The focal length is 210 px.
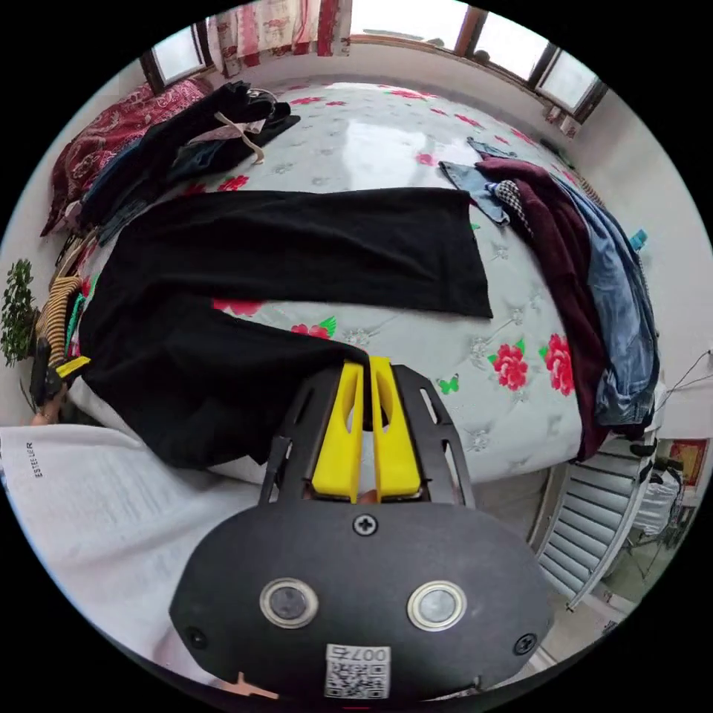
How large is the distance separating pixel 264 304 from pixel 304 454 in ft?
1.027

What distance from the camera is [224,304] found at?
316 mm

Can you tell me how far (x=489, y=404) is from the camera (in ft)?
1.025

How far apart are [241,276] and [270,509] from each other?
1.228 feet

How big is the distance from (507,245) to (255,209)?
0.550 meters

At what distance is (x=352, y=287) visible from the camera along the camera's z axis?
324 millimetres

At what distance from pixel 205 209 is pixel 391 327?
1.656 feet

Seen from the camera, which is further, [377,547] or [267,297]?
[267,297]

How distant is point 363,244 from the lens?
1.061 ft

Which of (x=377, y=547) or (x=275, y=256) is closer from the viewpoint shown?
(x=377, y=547)

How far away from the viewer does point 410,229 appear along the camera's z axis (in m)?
0.342

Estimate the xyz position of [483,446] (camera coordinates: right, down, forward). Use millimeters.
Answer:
(211, 140, 299)

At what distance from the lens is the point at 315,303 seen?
0.320m

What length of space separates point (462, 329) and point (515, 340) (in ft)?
0.416

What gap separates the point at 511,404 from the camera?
31.5cm

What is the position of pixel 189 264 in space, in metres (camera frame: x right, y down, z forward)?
(-0.335, -0.196, 0.309)

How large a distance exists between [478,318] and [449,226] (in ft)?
0.671

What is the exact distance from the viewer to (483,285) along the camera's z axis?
13.38 inches

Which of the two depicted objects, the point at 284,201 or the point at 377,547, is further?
the point at 284,201

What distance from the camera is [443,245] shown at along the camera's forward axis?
13.47 inches

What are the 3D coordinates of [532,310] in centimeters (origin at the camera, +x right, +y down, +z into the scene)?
(37.6, -11.2, 34.6)
